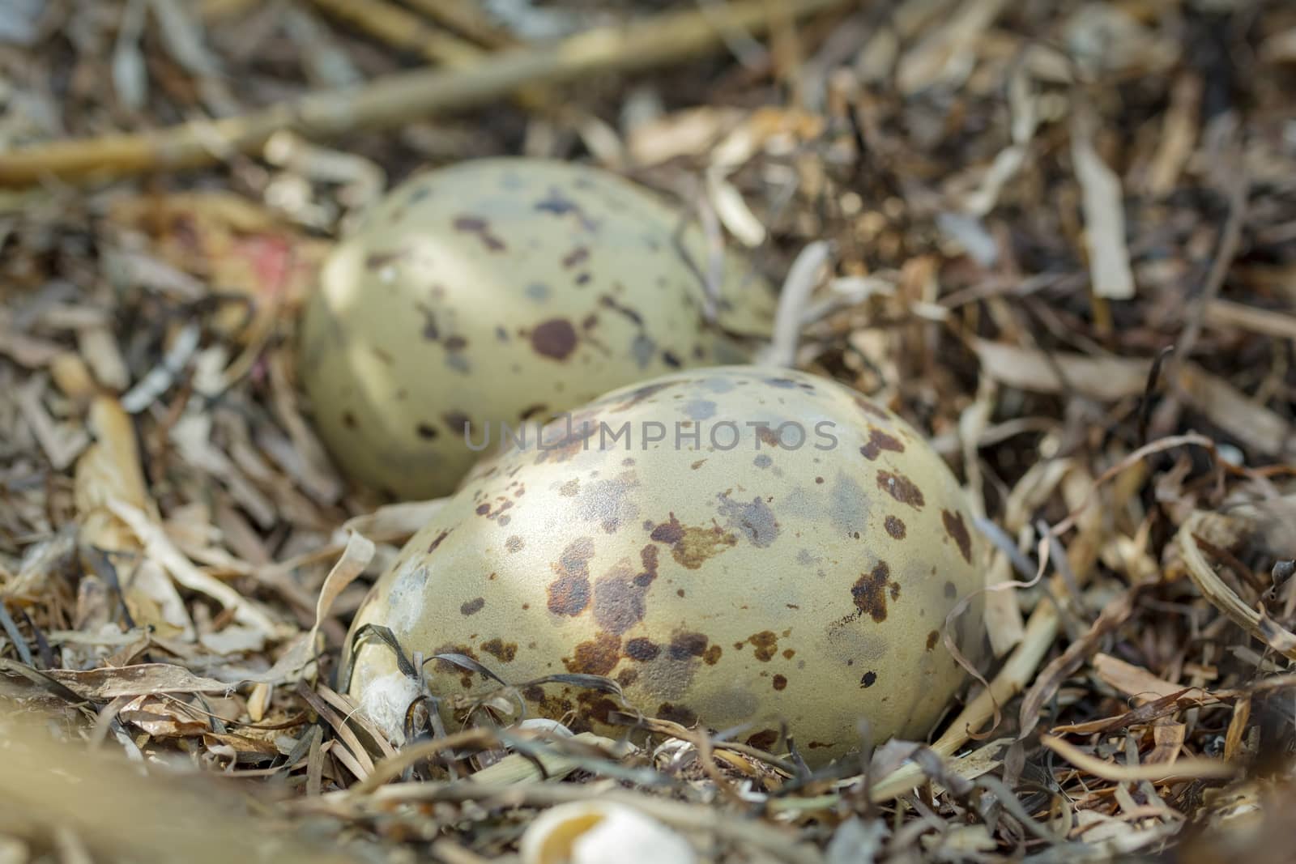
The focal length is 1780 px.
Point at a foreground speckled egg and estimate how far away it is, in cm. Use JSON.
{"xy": [697, 569], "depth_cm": 18.6}
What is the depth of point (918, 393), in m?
0.26
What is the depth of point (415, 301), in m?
0.24
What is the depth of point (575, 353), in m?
0.23
